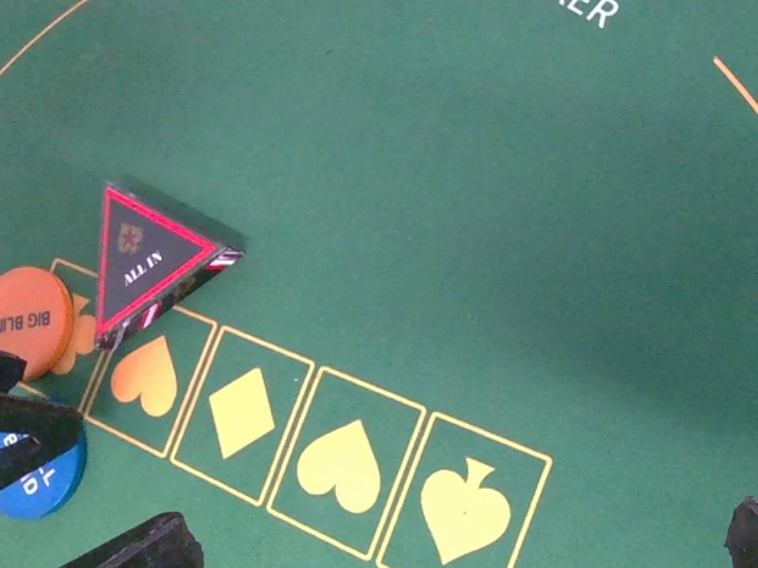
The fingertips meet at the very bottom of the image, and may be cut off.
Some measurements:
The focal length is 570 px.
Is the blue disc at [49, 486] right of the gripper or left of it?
left
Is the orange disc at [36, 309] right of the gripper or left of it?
left
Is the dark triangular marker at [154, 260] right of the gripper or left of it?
left
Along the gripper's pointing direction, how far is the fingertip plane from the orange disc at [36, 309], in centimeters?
about 14.5 cm
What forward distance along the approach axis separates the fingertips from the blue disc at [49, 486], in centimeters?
about 10.2 cm
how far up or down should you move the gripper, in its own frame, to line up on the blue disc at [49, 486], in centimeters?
7.4 cm down
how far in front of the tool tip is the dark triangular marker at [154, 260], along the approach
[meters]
about 0.136 m
